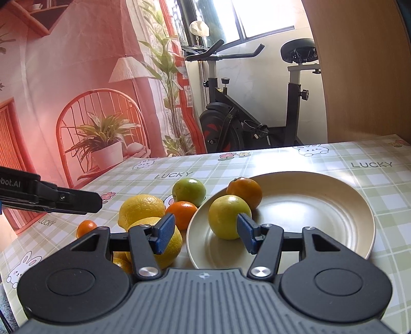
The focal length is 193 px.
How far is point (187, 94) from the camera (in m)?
1.137
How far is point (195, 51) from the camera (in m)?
1.063
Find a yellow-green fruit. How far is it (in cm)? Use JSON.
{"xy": [227, 215], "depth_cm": 18.0}
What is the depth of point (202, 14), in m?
1.364
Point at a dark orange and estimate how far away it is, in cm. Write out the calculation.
Pixel: (245, 189)
Edge pixels: (230, 181), (261, 200)
Size in the image = √((261 - 230)² + (200 - 181)²) = 36 px
True size ≈ 4.2 cm
Depth = focal length × true size / size in the image = 193 × 4.2 / 36 = 22.5 cm
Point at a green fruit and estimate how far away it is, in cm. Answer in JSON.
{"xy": [188, 191], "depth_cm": 25.4}
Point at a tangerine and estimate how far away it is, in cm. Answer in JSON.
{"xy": [182, 210], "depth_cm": 22.2}
